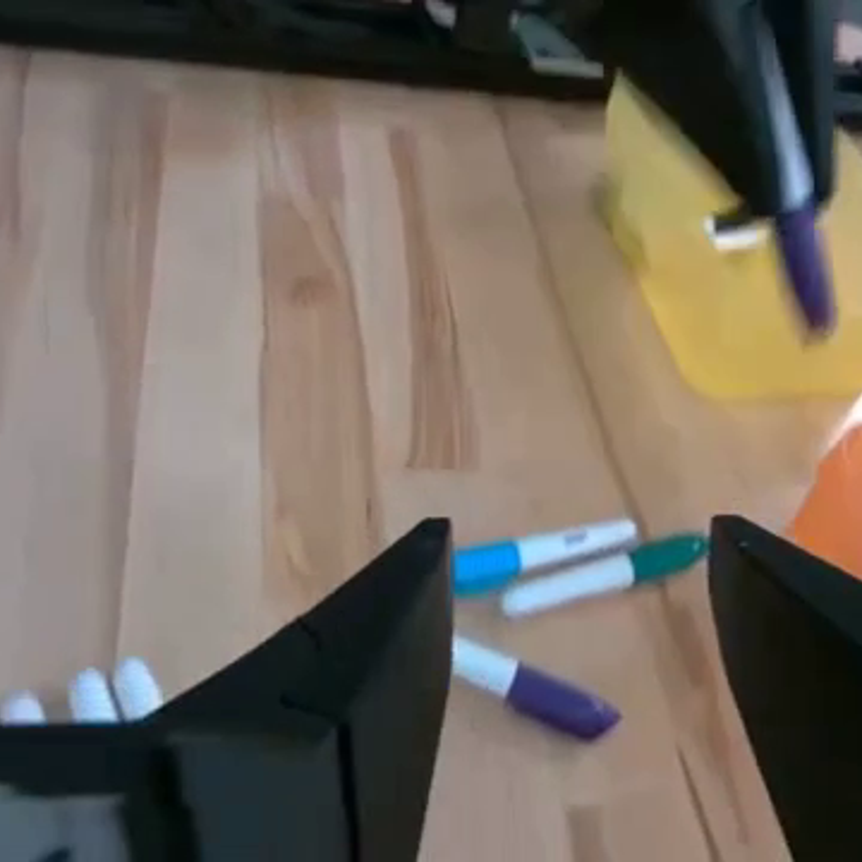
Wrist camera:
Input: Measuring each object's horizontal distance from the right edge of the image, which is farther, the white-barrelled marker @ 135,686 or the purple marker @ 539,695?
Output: the white-barrelled marker
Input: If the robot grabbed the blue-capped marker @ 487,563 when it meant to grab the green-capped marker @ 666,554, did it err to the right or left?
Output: left
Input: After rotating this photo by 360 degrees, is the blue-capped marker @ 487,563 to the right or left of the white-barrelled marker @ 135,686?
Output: right
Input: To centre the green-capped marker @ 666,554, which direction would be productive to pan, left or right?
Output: right
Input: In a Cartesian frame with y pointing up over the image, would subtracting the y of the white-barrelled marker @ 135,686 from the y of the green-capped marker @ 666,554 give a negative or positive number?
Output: positive
